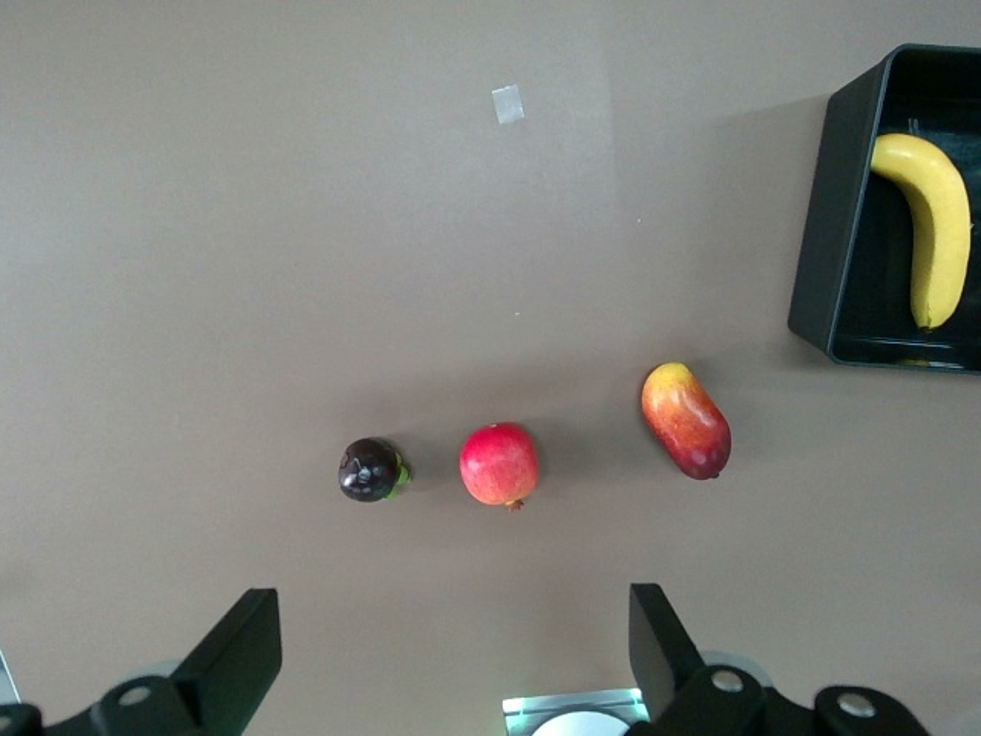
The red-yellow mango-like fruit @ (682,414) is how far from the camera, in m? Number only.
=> 0.55
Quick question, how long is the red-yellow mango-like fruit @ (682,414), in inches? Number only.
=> 4
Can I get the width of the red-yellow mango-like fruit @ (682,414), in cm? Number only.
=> 6
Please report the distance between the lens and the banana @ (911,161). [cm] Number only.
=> 51
